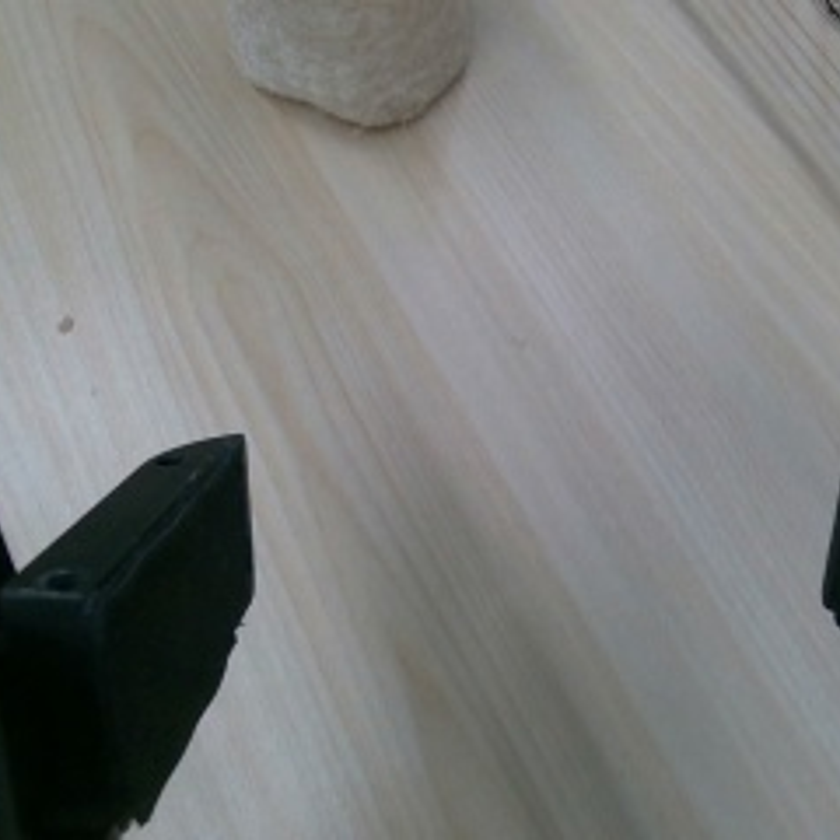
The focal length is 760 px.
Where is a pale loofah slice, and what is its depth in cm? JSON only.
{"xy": [358, 57], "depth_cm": 18.5}
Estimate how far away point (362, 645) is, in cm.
16.9
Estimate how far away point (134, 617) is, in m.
0.068
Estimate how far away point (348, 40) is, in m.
0.181
